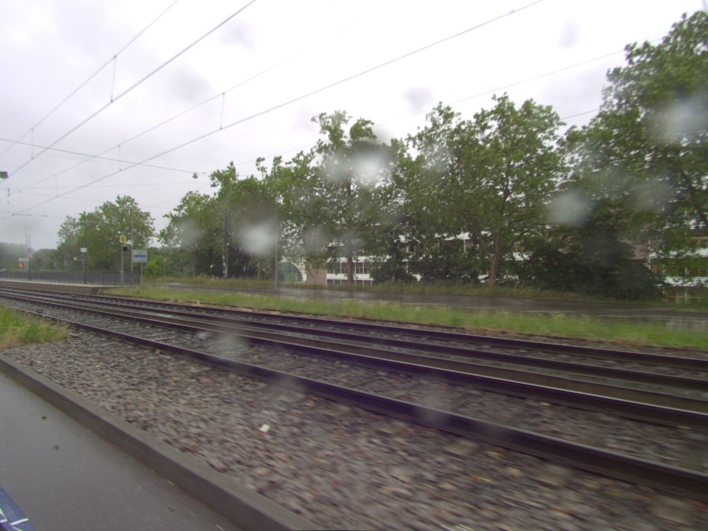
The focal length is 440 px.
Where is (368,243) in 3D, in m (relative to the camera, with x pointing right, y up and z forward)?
(1.13, 1.73, 35.32)

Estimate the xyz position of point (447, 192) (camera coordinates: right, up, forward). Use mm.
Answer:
(5143, 3971, 24816)

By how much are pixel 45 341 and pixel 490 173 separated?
69.3ft

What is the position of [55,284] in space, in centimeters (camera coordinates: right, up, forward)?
(-2378, -145, 3407)

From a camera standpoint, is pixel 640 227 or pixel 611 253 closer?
pixel 640 227

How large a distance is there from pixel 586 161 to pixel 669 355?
20.3 metres

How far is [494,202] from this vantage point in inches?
966

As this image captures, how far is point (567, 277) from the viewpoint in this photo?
25.8m

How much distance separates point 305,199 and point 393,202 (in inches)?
296

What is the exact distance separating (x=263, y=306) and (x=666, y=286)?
25972 mm

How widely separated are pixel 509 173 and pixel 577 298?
25.5 ft

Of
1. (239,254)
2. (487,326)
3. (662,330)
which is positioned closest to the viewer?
(662,330)

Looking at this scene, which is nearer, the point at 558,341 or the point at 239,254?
the point at 558,341

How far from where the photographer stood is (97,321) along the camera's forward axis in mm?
12153

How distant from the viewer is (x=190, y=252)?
5121cm

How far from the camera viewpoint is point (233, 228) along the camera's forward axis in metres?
54.4

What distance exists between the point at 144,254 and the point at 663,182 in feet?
194

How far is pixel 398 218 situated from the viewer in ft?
121

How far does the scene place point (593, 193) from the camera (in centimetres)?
2027

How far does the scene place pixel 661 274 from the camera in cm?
2499

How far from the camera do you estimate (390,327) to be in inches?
389

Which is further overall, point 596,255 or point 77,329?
point 596,255

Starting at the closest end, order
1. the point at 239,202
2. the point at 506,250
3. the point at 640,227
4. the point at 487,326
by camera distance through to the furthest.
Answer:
1. the point at 487,326
2. the point at 640,227
3. the point at 506,250
4. the point at 239,202
